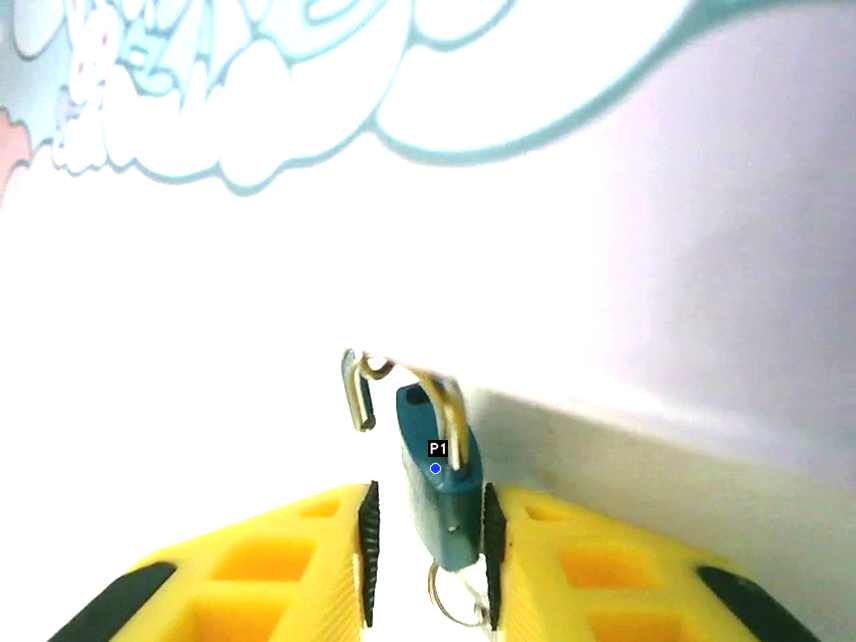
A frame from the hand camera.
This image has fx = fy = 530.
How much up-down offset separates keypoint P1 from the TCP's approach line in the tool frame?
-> up: 12 mm
